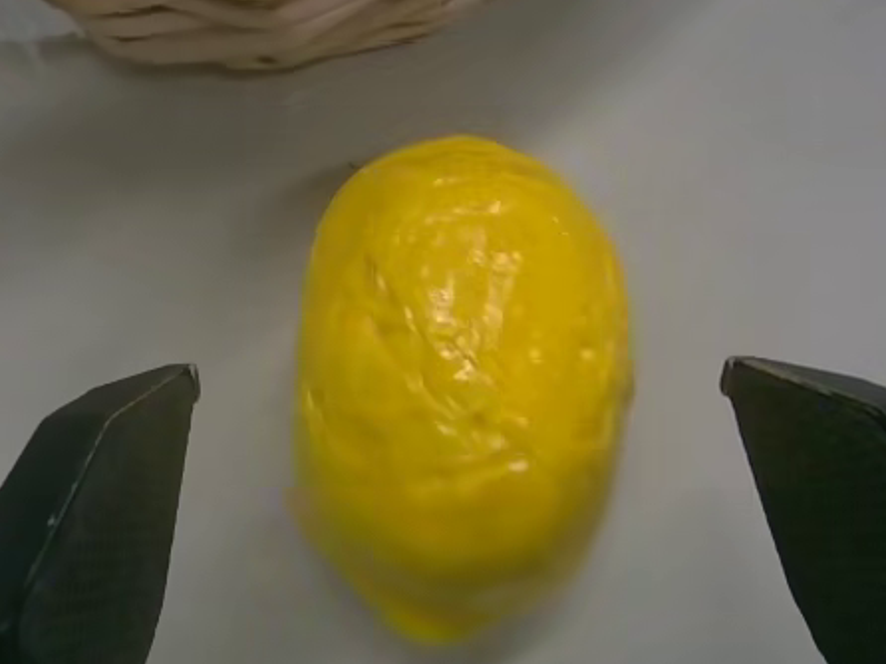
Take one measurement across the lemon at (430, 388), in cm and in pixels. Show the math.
Physical span: about 4.3 cm
Endpoints: (297, 380), (628, 401)
Apparent span = sqrt((628 - 297)^2 + (401 - 380)^2) = 332 px
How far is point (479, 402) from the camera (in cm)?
9.1
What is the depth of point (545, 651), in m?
0.114
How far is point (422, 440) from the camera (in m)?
0.091
